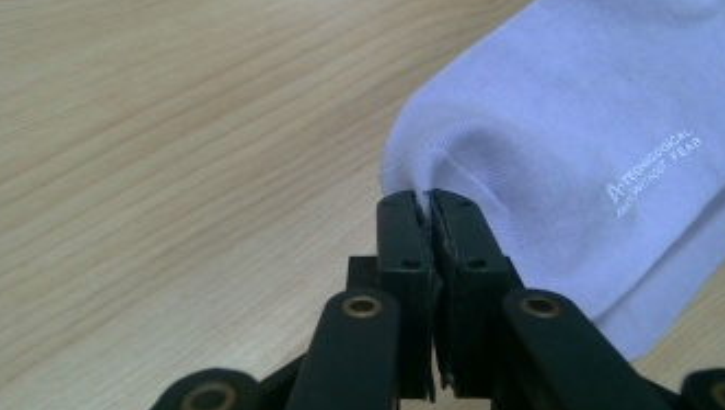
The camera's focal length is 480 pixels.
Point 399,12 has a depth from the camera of 241 mm.
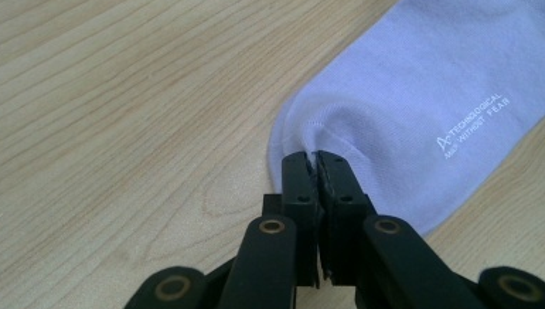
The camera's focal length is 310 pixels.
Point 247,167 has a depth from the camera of 132 mm.
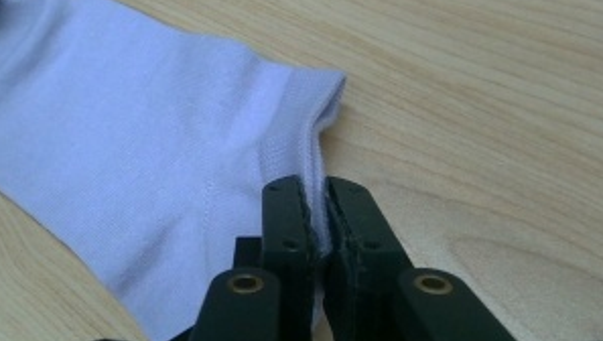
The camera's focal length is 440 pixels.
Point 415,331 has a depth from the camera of 63 mm.
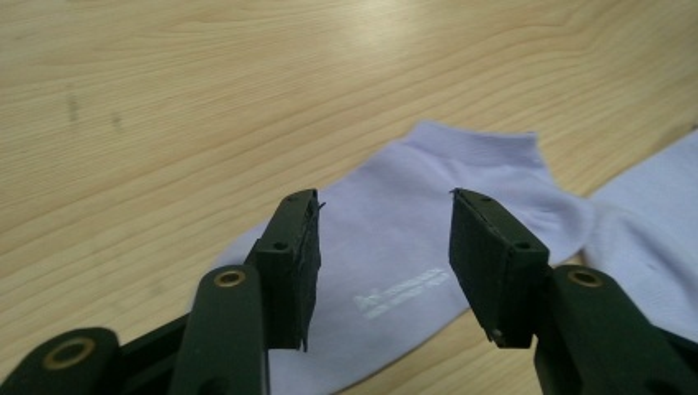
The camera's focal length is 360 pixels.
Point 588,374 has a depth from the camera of 52 mm.
